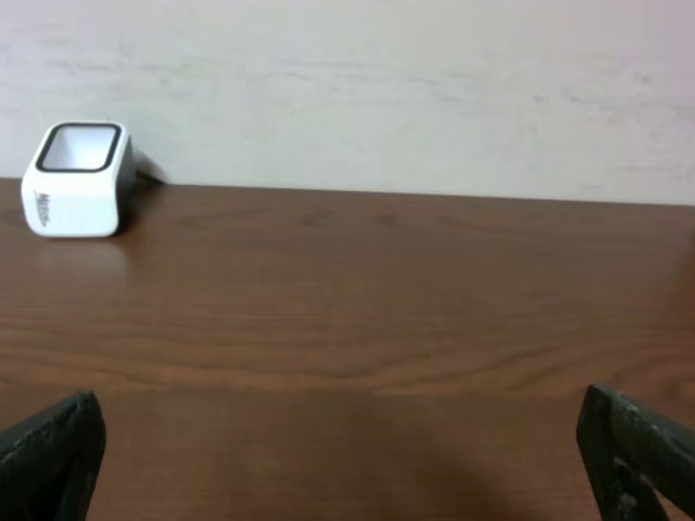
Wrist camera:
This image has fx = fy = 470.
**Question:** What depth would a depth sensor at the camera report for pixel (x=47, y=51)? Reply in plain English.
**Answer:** The camera is 51 cm from pixel (x=47, y=51).

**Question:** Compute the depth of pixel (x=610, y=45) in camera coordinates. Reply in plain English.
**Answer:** 54 cm.

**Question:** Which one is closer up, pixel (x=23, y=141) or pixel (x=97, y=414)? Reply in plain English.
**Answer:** Pixel (x=97, y=414) sits closer.

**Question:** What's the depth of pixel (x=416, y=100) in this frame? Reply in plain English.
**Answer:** Somewhere near 56 cm.

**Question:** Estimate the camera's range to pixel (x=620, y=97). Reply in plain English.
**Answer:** Somewhere near 57 cm.

